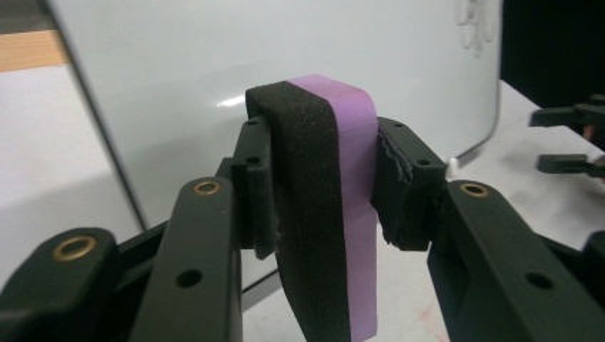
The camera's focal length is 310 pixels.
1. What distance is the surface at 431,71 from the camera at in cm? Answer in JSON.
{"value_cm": 28.0}
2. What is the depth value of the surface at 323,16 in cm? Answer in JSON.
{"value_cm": 20.1}
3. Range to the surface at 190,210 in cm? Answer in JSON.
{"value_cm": 6.9}
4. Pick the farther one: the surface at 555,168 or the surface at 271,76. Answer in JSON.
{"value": "surface at 555,168"}
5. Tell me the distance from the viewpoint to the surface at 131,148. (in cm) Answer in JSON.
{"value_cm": 14.9}
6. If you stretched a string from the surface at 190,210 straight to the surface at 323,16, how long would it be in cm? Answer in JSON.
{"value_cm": 17.6}
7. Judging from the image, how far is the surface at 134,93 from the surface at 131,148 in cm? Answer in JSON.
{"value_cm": 2.7}
